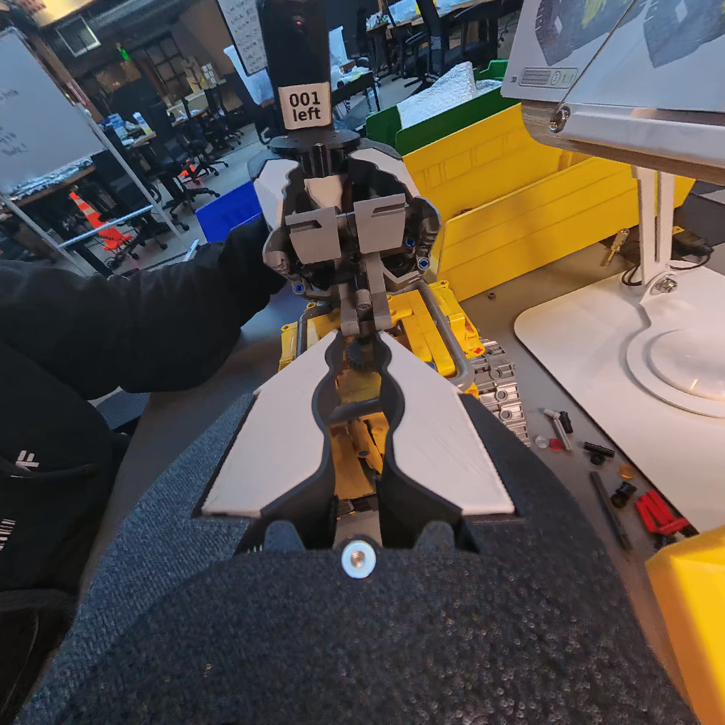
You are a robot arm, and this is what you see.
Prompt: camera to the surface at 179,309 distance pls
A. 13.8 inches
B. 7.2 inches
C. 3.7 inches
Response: A

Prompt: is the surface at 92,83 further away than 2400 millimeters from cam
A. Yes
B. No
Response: A

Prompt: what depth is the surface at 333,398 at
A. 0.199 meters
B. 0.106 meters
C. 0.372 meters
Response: B

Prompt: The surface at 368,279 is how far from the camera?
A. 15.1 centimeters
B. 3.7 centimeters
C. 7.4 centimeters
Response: A

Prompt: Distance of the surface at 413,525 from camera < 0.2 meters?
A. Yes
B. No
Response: A

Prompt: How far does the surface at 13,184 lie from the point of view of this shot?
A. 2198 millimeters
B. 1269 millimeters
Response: A

